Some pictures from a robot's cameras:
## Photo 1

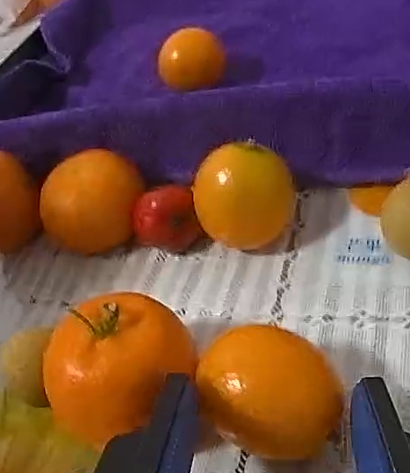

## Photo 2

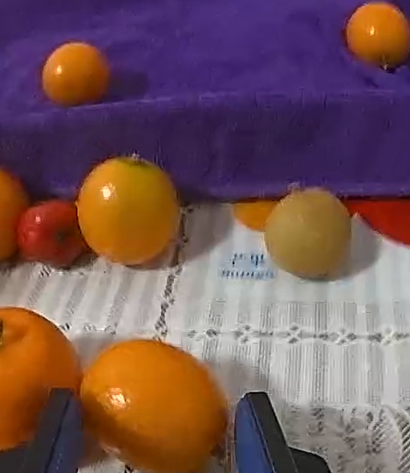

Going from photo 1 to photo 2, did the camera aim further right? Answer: yes
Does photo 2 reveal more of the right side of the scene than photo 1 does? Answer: yes
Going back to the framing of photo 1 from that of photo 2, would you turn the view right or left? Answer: left
